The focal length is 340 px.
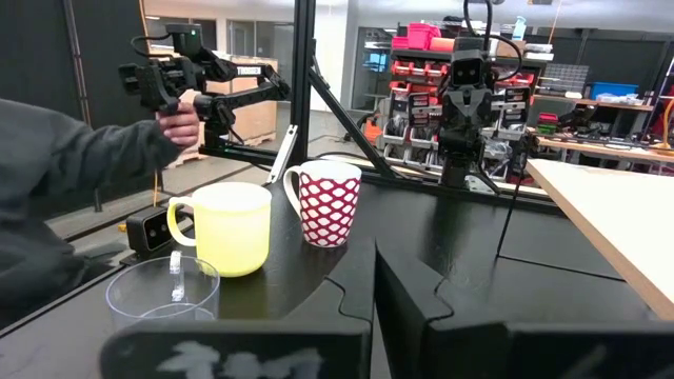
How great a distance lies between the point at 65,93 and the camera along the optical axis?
1.818 m

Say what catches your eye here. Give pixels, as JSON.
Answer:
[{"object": "grey sleeve", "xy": [74, 158]}]

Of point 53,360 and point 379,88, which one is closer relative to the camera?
point 53,360

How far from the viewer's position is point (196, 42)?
2.153 ft

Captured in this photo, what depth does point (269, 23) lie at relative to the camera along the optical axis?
3.980 meters

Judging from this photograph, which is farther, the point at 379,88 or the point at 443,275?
the point at 379,88

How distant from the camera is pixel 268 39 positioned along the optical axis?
13.231ft

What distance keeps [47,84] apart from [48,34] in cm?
25.1

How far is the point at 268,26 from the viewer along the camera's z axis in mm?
3990

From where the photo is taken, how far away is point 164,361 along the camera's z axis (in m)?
0.034

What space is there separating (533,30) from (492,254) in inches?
142.37

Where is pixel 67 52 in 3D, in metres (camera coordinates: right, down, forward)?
(-1.446, -0.739, 1.796)

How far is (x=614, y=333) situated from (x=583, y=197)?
1.133 feet

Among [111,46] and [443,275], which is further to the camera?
[111,46]

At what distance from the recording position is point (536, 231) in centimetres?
59.8

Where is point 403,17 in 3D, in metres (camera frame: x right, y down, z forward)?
(0.715, -1.885, 3.679)

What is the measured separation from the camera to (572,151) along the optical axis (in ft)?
6.607

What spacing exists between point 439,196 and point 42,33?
2.098 meters
